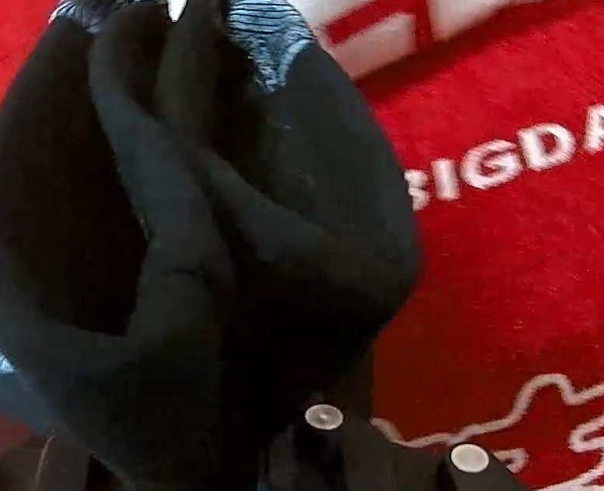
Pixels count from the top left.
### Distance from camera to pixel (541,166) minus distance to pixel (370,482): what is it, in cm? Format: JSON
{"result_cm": 17.0}

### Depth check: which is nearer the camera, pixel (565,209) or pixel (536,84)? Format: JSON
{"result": "pixel (565,209)"}

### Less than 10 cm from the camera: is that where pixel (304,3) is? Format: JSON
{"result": false}

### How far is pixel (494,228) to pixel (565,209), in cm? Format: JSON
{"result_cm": 4.1}

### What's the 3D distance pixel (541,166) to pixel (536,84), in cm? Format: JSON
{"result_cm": 5.8}

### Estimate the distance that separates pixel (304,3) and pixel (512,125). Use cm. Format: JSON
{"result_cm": 13.6}

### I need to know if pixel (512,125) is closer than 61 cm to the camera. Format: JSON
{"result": true}

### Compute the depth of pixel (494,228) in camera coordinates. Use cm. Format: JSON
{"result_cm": 23.7}

